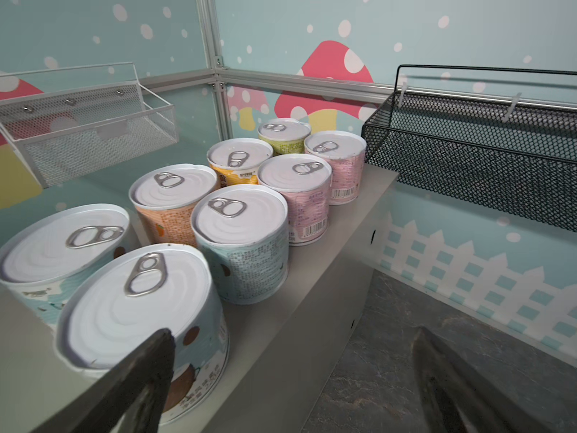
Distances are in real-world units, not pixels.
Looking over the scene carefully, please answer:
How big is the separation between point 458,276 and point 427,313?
0.12 metres

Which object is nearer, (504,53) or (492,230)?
(504,53)

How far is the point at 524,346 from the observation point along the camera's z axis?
0.52m

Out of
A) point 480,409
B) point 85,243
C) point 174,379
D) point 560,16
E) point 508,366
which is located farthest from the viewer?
point 508,366

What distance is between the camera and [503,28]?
358 mm

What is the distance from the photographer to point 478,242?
0.52m

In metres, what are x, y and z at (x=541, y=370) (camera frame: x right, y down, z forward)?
(0.500, 0.284, 0.480)

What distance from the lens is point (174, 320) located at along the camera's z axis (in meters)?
0.13

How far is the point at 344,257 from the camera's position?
0.27 m

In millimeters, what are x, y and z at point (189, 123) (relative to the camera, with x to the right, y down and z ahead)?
(-297, -263, 726)

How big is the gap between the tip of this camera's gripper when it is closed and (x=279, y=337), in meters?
0.10

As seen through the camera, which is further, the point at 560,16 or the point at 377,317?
the point at 377,317

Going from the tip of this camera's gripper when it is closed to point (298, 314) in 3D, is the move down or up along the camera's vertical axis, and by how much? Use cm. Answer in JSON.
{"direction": "down", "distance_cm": 3.0}

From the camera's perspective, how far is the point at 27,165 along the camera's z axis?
377 millimetres

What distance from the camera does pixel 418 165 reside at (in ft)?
1.17

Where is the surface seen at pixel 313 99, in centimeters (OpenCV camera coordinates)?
(6.4, -27.8, 60.0)

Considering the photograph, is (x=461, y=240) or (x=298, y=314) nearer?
(x=298, y=314)

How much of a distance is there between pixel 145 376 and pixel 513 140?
539 mm

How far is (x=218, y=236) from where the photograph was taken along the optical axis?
0.17 meters

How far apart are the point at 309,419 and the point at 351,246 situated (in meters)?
0.34

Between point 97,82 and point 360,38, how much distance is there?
0.56 metres

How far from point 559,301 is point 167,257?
71.4 cm

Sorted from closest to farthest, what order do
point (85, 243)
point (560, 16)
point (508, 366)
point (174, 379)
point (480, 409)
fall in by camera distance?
point (480, 409) < point (174, 379) < point (85, 243) < point (560, 16) < point (508, 366)

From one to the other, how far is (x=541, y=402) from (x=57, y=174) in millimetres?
925

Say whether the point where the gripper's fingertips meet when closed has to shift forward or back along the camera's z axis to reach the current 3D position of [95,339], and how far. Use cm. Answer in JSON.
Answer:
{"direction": "forward", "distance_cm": 2.5}

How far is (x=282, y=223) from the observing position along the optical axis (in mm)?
180

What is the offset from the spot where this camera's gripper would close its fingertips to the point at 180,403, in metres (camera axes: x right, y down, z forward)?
(-0.061, 0.052, 0.045)
